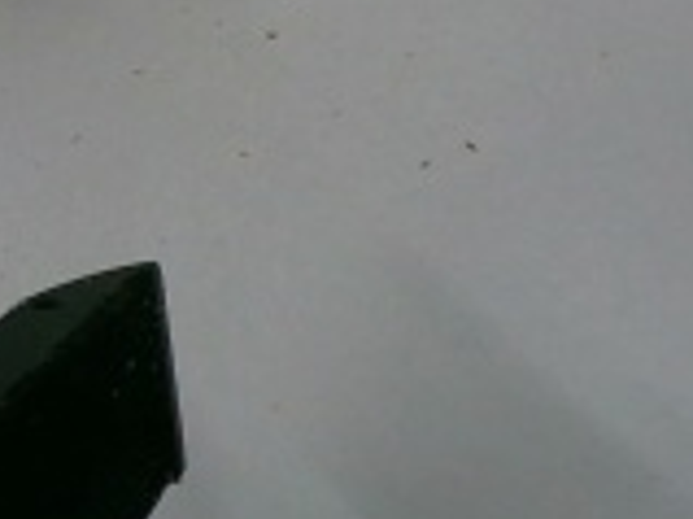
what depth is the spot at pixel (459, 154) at 0.140 meters
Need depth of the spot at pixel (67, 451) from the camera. 0.079 meters
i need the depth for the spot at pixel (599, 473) 0.110 meters
